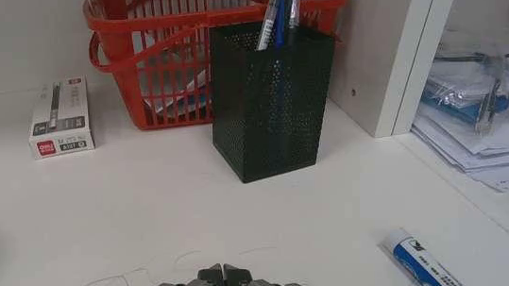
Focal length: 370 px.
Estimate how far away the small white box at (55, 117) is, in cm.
37.0
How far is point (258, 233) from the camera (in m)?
0.266
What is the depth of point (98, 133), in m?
0.393
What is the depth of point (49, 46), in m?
0.470
